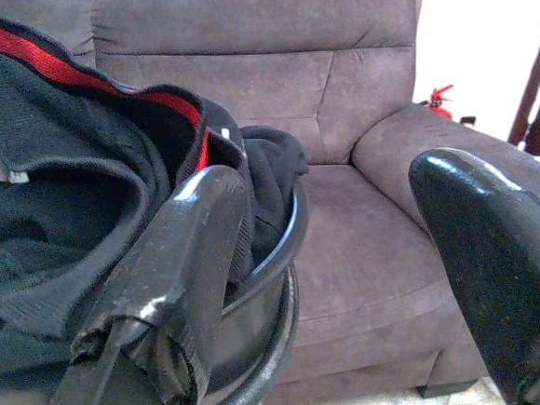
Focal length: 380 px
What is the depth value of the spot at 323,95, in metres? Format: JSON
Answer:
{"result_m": 1.004}
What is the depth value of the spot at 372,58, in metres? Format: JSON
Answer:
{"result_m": 1.025}
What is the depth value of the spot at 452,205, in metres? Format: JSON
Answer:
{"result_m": 0.084}
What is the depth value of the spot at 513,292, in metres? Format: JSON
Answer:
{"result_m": 0.065}
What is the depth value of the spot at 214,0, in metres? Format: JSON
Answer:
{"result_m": 0.942}
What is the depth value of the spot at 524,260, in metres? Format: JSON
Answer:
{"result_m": 0.062}
